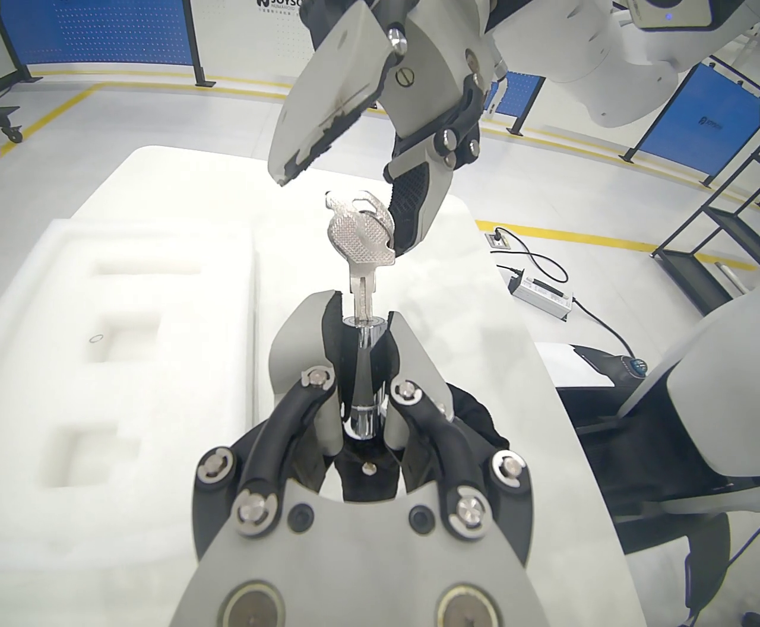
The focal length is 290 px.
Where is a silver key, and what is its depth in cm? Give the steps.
Pixel: (360, 231)
Opposite edges: (358, 191), (367, 321)
Size in the image = √((367 − 358)² + (321 − 191)²) = 130 px
Actual size ≈ 4.8 cm
Depth = focal length × actual size / size in the image = 290 × 4.8 / 130 = 10.7 cm
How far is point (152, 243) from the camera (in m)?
0.290
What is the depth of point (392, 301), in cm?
36.0
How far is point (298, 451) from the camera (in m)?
0.078
